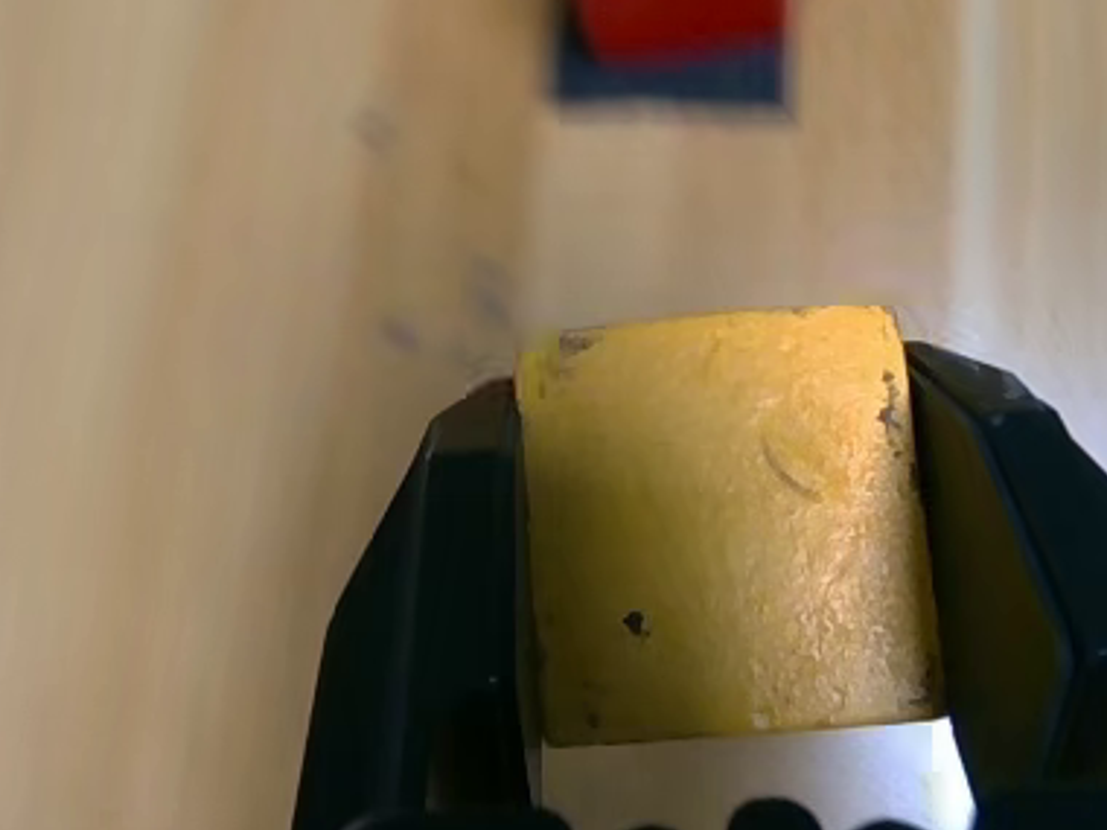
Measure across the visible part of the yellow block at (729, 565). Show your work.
Physical size ≈ 4.3 cm
Endpoints: (709, 315), (744, 733)
Size in pixels = √((744 - 709)² + (733 - 315)²) = 419 px
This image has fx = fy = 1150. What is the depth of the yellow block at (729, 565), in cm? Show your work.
Depth = focal length · physical size / size in pixels = 1150 · 4.3 / 419 = 11.8 cm
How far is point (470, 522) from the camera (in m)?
0.10
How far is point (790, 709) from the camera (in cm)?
11.4
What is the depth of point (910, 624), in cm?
11.4
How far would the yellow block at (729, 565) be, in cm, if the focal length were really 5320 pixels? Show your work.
Depth = focal length · physical size / size in pixels = 5320 · 4.3 / 419 = 54.6 cm
